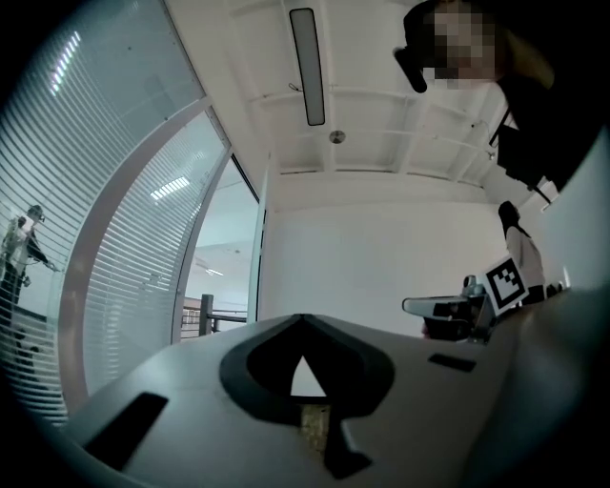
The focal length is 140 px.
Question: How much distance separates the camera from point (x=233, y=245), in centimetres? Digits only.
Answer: 238.4

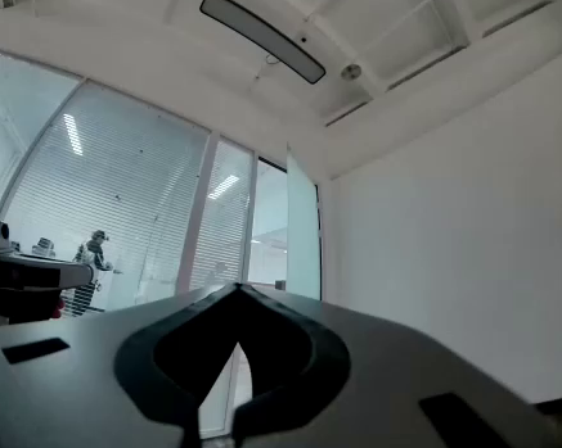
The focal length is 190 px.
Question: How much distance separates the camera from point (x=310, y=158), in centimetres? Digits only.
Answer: 238.5

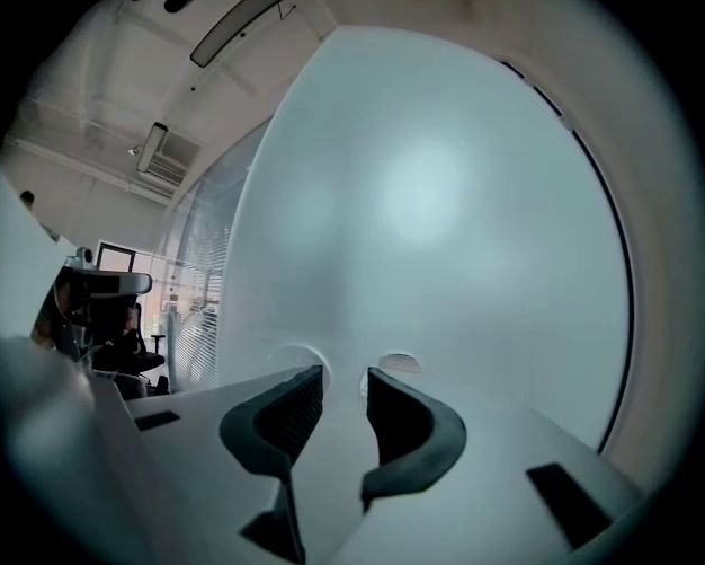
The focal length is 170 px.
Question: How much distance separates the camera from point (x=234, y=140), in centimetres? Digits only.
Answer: 104.9

